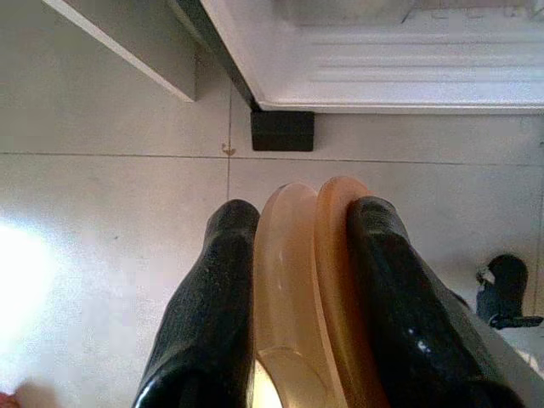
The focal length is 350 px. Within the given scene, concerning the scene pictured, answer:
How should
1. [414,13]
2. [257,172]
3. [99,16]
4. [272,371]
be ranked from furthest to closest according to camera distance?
[257,172]
[414,13]
[99,16]
[272,371]

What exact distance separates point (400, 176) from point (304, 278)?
0.62 meters

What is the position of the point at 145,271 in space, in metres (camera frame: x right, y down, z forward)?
(-0.270, 0.141, 0.703)

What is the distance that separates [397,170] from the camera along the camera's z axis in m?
0.65

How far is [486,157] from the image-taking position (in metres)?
0.64

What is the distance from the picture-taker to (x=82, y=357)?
28.50 inches

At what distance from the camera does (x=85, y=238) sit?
714 mm

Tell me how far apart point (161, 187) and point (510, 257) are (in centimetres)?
67.8

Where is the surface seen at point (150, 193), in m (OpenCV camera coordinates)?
(-0.257, -0.018, 0.698)

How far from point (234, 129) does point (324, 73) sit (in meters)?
0.20

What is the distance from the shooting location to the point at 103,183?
2.322ft

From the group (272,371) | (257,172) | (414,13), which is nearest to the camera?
(272,371)

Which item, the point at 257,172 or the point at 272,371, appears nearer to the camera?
the point at 272,371

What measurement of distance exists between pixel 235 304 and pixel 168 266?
0.68 metres

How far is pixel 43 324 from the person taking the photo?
2.395 feet

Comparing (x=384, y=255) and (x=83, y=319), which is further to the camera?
(x=83, y=319)

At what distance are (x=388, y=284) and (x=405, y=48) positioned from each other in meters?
0.60

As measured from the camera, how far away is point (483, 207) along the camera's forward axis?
0.64 metres

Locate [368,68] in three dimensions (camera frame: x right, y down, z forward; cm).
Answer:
(15.0, -22.3, 57.7)

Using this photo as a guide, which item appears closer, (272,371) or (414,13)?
(272,371)

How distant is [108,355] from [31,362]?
177 mm

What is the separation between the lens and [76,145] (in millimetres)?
718

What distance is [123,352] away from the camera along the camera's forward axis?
714mm
